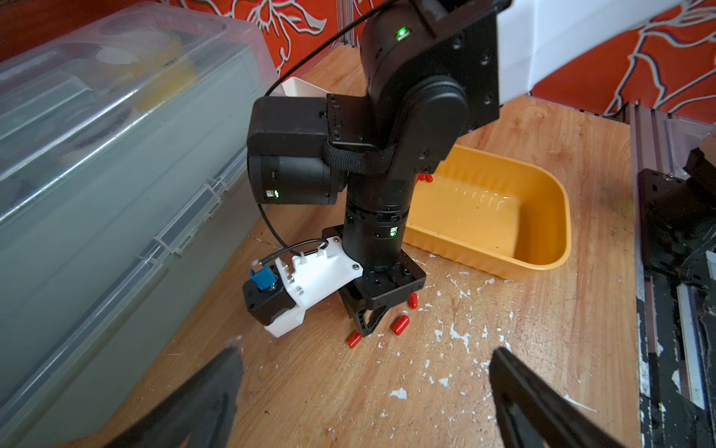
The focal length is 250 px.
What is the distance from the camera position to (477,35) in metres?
0.122

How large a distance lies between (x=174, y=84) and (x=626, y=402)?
1.813ft

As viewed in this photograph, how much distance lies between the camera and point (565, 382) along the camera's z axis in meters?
0.279

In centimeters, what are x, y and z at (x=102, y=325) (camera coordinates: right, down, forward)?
(-21.8, 8.6, 21.0)

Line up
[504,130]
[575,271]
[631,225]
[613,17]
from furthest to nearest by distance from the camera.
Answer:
1. [504,130]
2. [631,225]
3. [575,271]
4. [613,17]

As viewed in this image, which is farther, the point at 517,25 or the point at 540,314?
the point at 540,314

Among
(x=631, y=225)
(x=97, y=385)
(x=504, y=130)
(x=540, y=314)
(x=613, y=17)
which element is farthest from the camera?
(x=504, y=130)

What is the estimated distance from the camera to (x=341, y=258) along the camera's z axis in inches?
9.14

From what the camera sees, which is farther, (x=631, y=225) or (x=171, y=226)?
(x=631, y=225)

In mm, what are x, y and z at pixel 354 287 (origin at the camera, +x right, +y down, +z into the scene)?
(-7, 64, 240)

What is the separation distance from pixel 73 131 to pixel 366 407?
0.340 m

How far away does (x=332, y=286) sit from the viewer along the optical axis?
22.4cm

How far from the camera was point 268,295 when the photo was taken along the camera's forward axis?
203 mm

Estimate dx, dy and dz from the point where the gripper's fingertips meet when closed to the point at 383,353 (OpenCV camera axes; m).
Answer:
(0.025, 0.102, 0.202)

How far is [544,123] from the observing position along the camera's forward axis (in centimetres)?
52.5

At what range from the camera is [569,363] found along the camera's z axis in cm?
29.0

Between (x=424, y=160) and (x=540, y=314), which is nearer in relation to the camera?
(x=424, y=160)

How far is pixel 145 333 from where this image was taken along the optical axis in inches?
10.18

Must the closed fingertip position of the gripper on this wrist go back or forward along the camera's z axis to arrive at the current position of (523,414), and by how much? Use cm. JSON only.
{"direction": "back", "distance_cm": 1.9}

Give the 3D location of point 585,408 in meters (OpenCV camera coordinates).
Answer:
(0.237, 0.192, 0.267)

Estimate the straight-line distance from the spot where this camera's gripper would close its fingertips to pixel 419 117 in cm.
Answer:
11.3

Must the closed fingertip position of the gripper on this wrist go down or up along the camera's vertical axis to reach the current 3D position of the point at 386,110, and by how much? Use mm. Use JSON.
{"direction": "up", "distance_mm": 108}

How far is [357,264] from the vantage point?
0.758ft

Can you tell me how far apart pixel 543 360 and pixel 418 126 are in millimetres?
310

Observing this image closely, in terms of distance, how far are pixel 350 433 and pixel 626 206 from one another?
518 mm

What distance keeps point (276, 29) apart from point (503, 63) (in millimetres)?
593

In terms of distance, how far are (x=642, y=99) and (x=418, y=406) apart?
2.461ft
